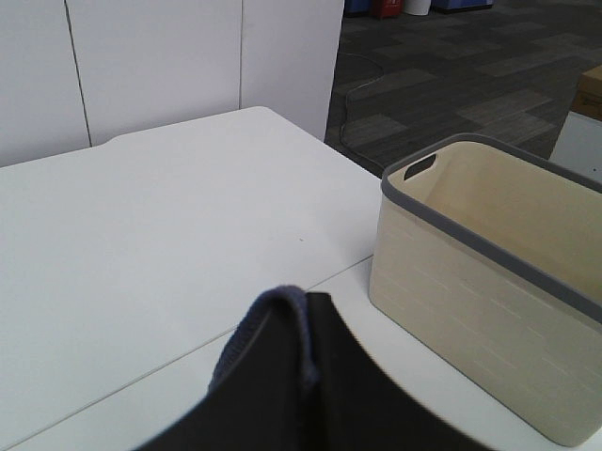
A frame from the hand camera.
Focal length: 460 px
- depth reading for pixel (499, 75): 147.0 in
- pixel (594, 262) distance from lens: 25.6 in
- pixel (447, 94) z distance from camera: 131.3 in
